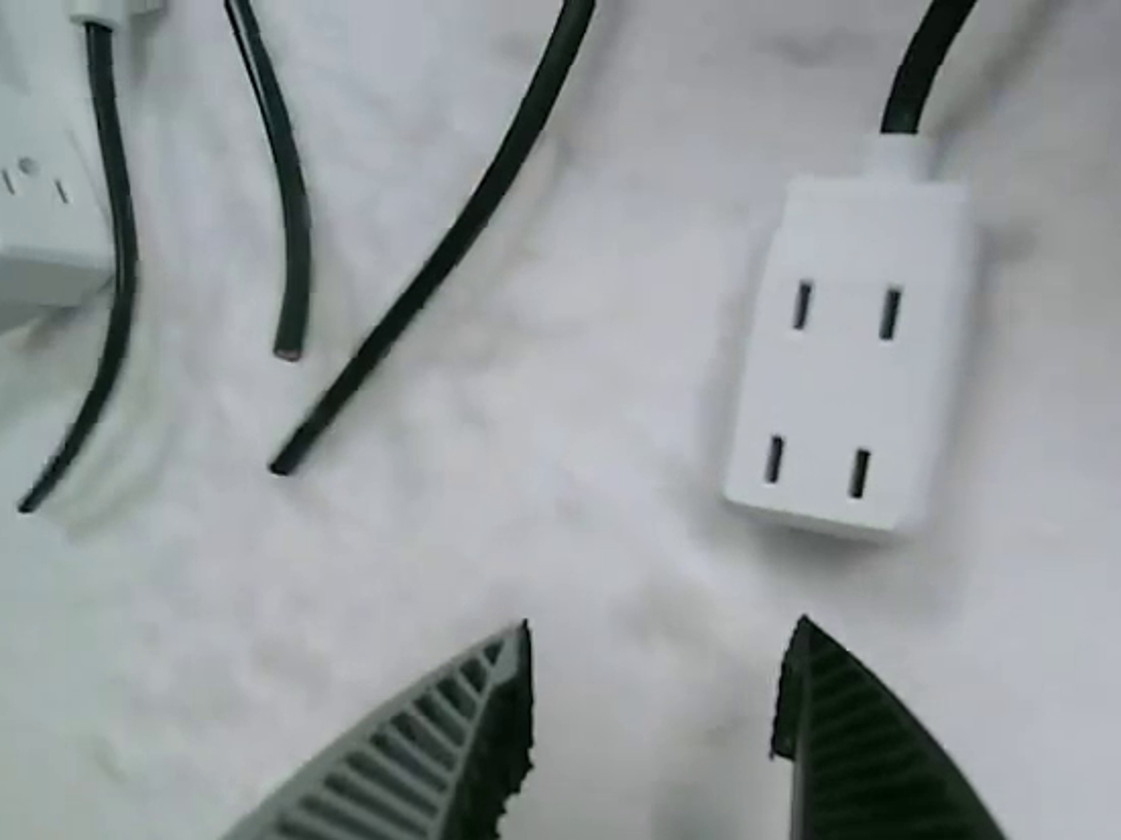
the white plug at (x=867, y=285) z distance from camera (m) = 0.124
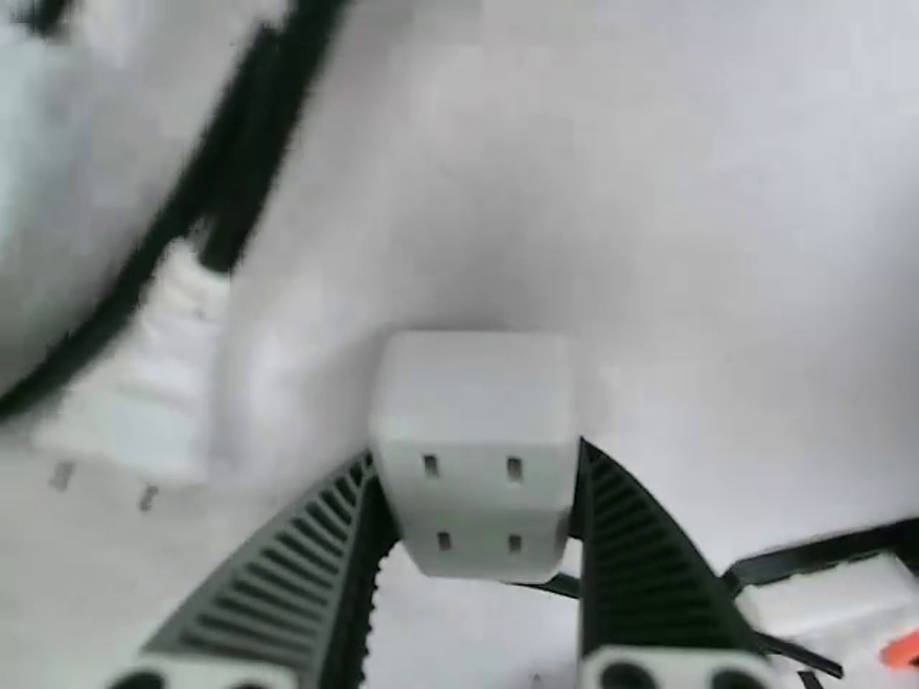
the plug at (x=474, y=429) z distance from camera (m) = 0.093
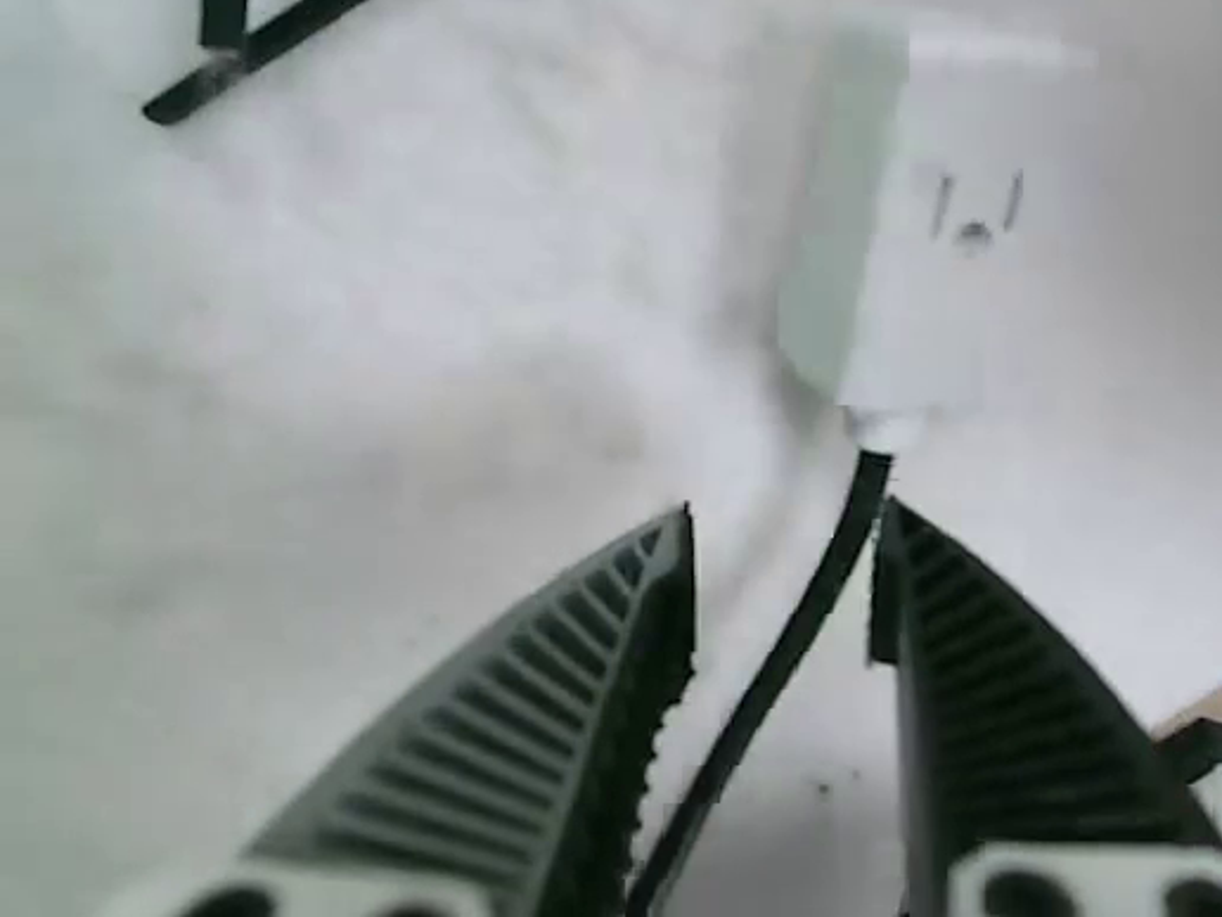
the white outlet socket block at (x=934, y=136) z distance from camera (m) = 0.150
